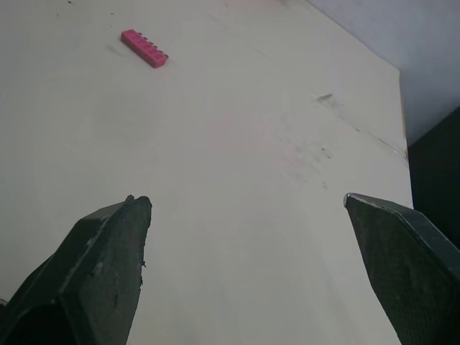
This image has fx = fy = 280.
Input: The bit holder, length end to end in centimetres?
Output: That's around 4.9 cm.
